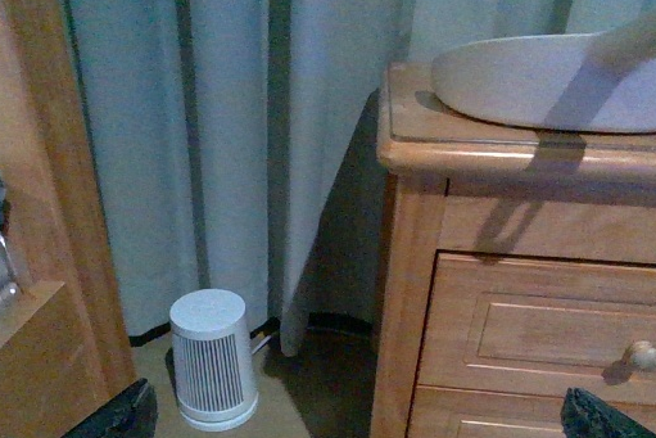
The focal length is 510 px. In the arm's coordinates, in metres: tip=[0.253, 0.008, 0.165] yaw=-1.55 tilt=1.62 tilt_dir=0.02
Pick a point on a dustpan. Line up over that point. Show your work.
Dustpan: at (639, 76)
Spot straight below the gripper: below the picture
Gap right in the picture: about 0.224 m
Gap up in the picture: about 0.310 m
Picture right, in the arm's axes = (cos(yaw), sin(yaw)) = (cos(-1.55), sin(-1.55)) = (0.021, -1.000)
Picture up, in the arm's axes = (-sin(yaw), cos(yaw)) = (1.000, 0.021)
Move = gap right * picture right + gap up * picture up = 0.224 * (0.021, -1.000) + 0.310 * (1.000, 0.021) = (0.315, -0.217) m
New position = tip + move = (0.253, 0.008) + (0.315, -0.217) = (0.568, -0.209) m
Distance to move = sqrt(0.315^2 + (-0.217)^2) = 0.383 m
Lined up before moving (within 0.02 m)? 0.383 >= 0.02, so no
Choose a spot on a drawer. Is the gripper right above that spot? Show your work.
Drawer: at (525, 326)
Spot straight below the gripper: below the picture
Gap right in the picture: about 0.184 m
Gap up in the picture: about 0.309 m
Picture right, in the arm's axes = (cos(yaw), sin(yaw)) = (cos(-1.55), sin(-1.55)) = (0.021, -1.000)
Picture up, in the arm's axes = (-sin(yaw), cos(yaw)) = (1.000, 0.021)
Move = gap right * picture right + gap up * picture up = 0.184 * (0.021, -1.000) + 0.309 * (1.000, 0.021) = (0.313, -0.178) m
New position = tip + move = (0.253, 0.008) + (0.313, -0.178) = (0.566, -0.170) m
Distance to move = sqrt(0.313^2 + (-0.178)^2) = 0.360 m
Lined up (within 0.02 m)? 0.360 >= 0.02, so no
